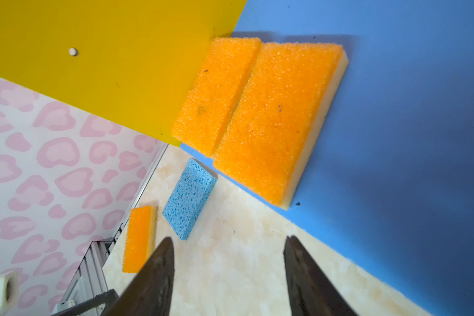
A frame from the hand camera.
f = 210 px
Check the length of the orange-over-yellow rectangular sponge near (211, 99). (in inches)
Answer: The span of the orange-over-yellow rectangular sponge near (211, 99) along its longest direction is 4.5 inches.
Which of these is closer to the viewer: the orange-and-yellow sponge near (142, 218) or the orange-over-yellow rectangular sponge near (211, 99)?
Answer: Depth-wise, of the orange-and-yellow sponge near (142, 218) and the orange-over-yellow rectangular sponge near (211, 99), the nearer is the orange-over-yellow rectangular sponge.
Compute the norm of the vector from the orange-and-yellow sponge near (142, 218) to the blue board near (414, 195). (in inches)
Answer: The distance from the orange-and-yellow sponge near (142, 218) to the blue board near (414, 195) is 17.9 inches.
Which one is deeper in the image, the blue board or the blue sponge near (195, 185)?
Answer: As for the blue sponge near (195, 185) and the blue board, the farther away is the blue sponge.
